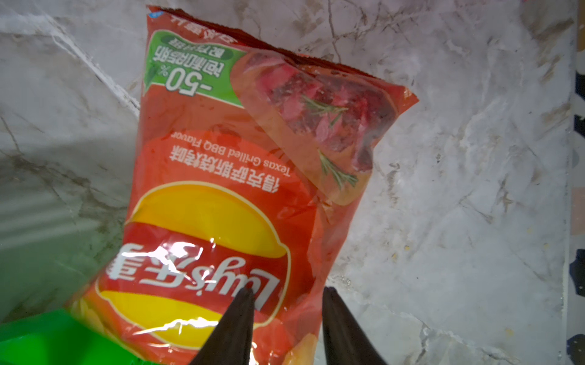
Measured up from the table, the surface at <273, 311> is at 90 millimetres.
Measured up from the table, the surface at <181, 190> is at 88 millimetres.
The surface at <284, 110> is 81 millimetres above the table.
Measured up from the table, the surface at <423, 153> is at 0 millimetres.
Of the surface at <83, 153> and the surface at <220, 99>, the surface at <220, 99> is higher.
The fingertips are 85 millimetres off the table.
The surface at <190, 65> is 73 millimetres above the table.
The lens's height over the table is 172 millimetres.
